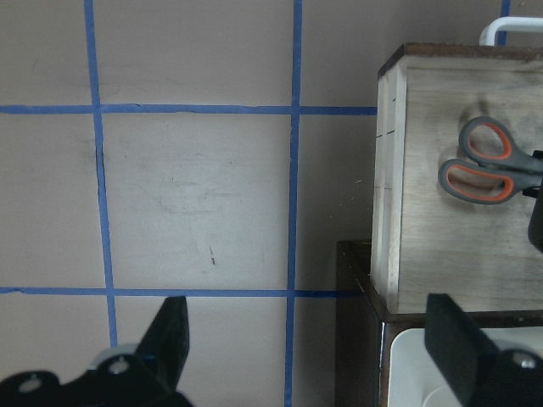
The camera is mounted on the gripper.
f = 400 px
(1) Suppose the photo is turned upside down. Does the scissors end up nearer the top than the white bar handle?
a. yes
b. no
Solution: a
(2) Sharing only one half of the picture, left or right, which half would mostly leave out the white bar handle?
a. left
b. right
Solution: a
(3) After applying np.flipud to the image, which would appear higher, the white bar handle or the scissors?
a. the scissors
b. the white bar handle
Solution: a
(4) If x were measured leftward from the right edge, which of the white bar handle and the image centre would have the higher x, the centre or the object?
a. the centre
b. the object
Solution: a
